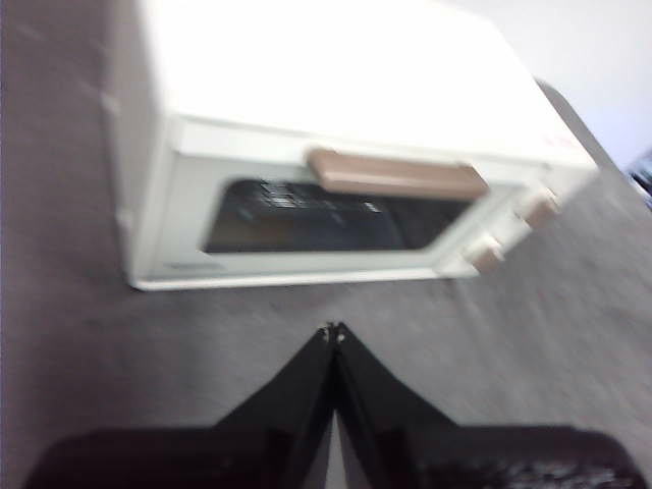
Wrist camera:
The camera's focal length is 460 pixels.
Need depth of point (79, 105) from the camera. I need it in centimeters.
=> 46.0
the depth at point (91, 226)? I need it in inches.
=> 15.4
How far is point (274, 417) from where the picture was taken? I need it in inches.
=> 3.2
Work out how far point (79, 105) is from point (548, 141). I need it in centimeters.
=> 43.6
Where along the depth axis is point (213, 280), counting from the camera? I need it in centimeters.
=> 37.5
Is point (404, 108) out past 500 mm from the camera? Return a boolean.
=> False
